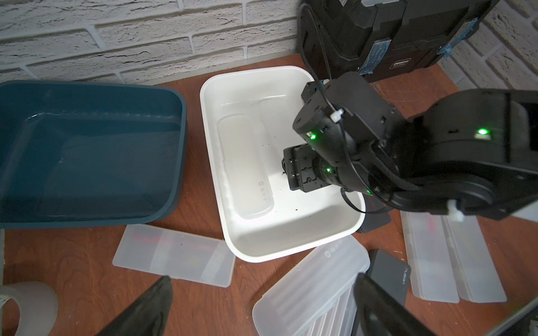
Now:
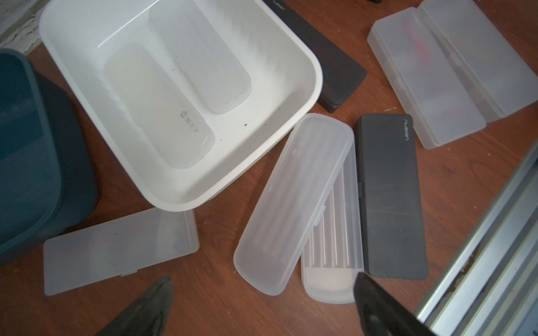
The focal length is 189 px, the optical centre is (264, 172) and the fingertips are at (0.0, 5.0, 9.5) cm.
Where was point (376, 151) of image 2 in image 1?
[379, 280]
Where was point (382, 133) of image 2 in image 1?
[388, 269]
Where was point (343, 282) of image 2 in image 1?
out of view
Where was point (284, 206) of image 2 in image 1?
[303, 287]
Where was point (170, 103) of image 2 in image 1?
[253, 169]
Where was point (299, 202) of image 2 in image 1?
[315, 290]
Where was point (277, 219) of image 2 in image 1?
[294, 295]
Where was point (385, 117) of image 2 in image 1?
[393, 259]
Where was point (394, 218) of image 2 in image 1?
out of view
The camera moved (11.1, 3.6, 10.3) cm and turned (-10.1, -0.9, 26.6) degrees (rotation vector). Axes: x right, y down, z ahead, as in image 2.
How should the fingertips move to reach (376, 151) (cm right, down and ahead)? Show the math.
Match in image 1: (379, 280)
Lens distortion: small, but non-square pixels can throw off triangulation
Depth ≈ 25.0 cm
Right of the camera = (x − centre x) × depth / focal length = (376 − 264) × 25.0 / 189 = 14.8 cm
Down from the camera = (y − centre y) × depth / focal length = (151 − 172) × 25.0 / 189 = -2.8 cm
Offset = (right, down, depth) − fingertips = (14.8, -2.8, 25.0) − (0.0, 5.0, 9.5) = (14.8, -7.8, 15.5) cm
Between the fingers? no
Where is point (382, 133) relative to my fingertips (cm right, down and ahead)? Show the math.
Match in image 1: (388, 269)
Lens distortion: small, but non-square pixels can throw off triangulation
Depth ≈ 25.3 cm
Right of the camera ≈ 15.9 cm
Down from the camera ≈ -5.0 cm
Offset = (right, down, depth) − fingertips = (15.9, -5.0, 25.3) − (0.0, 5.0, 9.5) = (15.9, -10.0, 15.8) cm
Between the fingers? no
